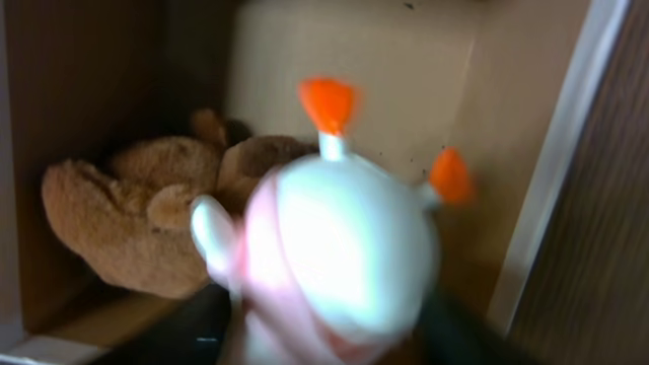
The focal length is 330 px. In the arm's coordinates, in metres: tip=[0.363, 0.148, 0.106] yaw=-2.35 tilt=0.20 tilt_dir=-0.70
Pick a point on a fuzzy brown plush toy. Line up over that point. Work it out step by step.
Fuzzy brown plush toy: pixel (118, 211)
Where the gripper would land: (320, 301)
Offset right in the image ≈ -0.076 m
Offset up in the image ≈ 0.016 m
Image right, in the arm's axes = (cos(yaw), sin(yaw)) = (cos(-2.35), sin(-2.35)) = (-0.703, -0.711)
Image up, in the arm's axes = (-sin(yaw), cos(yaw)) = (0.711, -0.703)
Move = offset right * image right + offset up * image up = -0.076 * (-0.703, -0.711) + 0.016 * (0.711, -0.703) = (0.065, 0.043) m
Target = tip + move = (0.363, 0.148) + (0.065, 0.043) = (0.428, 0.191) m
Length of the move = sqrt(0.065^2 + 0.043^2) = 0.078 m
Already lined up (within 0.02 m)? 0.078 >= 0.02, so no
